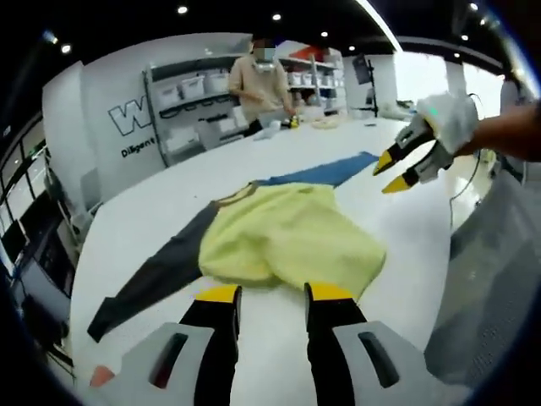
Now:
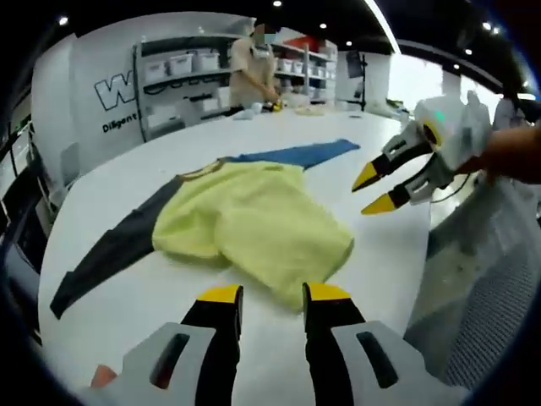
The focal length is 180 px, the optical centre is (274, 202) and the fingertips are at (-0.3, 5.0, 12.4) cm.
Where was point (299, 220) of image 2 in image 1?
[339, 239]
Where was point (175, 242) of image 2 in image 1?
[223, 267]
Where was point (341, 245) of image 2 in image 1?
[376, 258]
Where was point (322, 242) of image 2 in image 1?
[360, 257]
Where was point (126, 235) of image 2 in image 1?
[169, 262]
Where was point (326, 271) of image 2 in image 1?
[364, 282]
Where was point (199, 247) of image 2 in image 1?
[249, 271]
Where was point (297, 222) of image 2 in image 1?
[338, 241]
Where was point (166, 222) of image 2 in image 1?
[211, 248]
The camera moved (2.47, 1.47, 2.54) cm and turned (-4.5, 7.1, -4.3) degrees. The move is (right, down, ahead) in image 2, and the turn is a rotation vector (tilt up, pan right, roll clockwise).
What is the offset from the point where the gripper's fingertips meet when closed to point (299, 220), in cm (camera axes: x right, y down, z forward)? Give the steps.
Match in image 1: (339, 239)
Lens distortion: too large to triangulate
Depth ≈ 21.6 cm
Right of the camera = (x - centre x) × depth / focal length = (299 - 274) × 21.6 / 180 = 3.0 cm
Down from the camera = (y - centre y) × depth / focal length = (220 - 202) × 21.6 / 180 = 2.2 cm
From the fingertips = (right, down, depth) - fingertips = (3.0, 2.2, 21.6) - (-0.3, 5.0, 12.4) = (3.3, -2.8, 9.2) cm
If I closed now, would that point be between the fingertips? no
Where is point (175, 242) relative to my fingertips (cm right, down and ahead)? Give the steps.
Match in image 1: (223, 267)
Lens distortion: too large to triangulate
Depth ≈ 21.7 cm
Right of the camera ≈ -13.6 cm
Down from the camera ≈ 5.5 cm
From the fingertips = (right, down, depth) - fingertips = (-13.6, 5.5, 21.7) - (-0.3, 5.0, 12.4) = (-13.3, 0.5, 9.3) cm
If I closed now, would that point be between the fingertips? no
